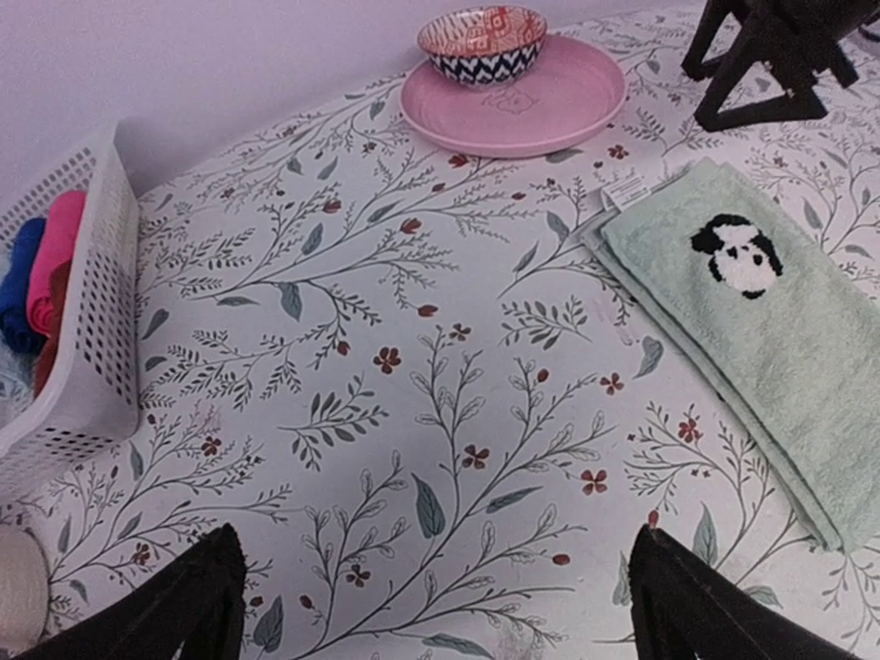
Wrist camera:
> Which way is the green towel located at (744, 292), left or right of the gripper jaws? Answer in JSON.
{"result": "right"}
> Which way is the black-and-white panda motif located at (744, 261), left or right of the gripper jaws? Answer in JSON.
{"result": "right"}
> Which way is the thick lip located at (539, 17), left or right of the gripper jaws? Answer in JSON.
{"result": "right"}
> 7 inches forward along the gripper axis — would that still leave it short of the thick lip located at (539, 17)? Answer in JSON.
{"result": true}
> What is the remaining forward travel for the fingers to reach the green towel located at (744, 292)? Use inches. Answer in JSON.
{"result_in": 6.1}
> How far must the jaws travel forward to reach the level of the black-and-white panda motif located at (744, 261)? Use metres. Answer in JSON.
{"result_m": 0.170}
